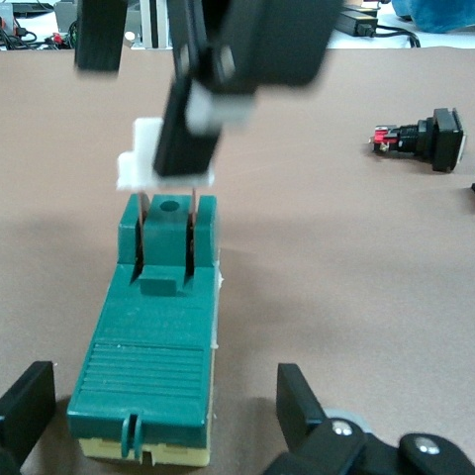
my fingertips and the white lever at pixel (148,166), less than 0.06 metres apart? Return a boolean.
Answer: false
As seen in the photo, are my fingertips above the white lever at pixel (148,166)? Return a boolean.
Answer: false
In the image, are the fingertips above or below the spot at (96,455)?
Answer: above
